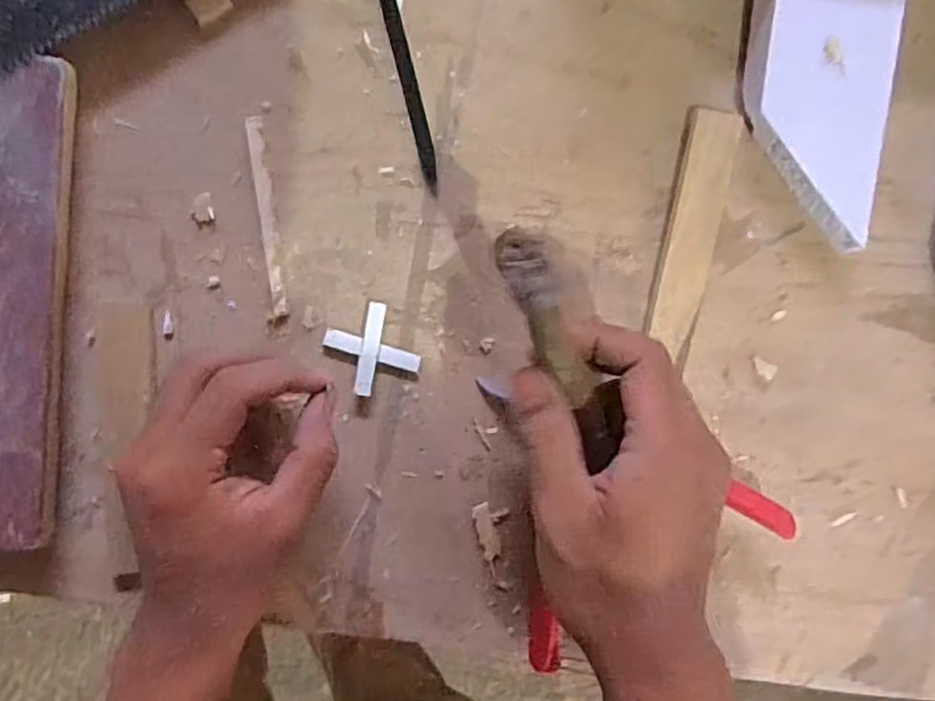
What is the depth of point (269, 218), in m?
0.34
